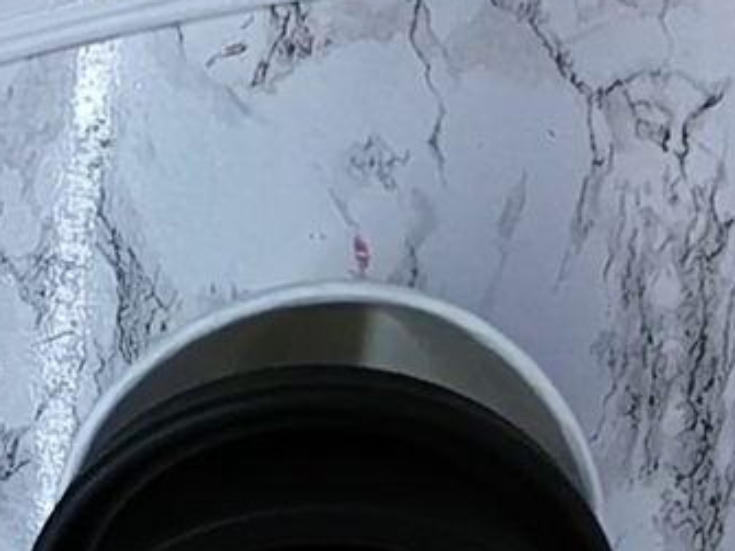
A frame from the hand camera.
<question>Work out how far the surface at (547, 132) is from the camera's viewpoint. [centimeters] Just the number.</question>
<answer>21.7</answer>
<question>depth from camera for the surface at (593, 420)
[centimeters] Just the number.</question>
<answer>22.5</answer>
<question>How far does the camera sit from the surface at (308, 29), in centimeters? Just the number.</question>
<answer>21.2</answer>
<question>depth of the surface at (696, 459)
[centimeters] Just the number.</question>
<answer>22.7</answer>
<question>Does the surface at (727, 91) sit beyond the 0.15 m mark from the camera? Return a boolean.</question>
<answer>True</answer>
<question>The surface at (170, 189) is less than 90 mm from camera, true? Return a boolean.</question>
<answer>False</answer>
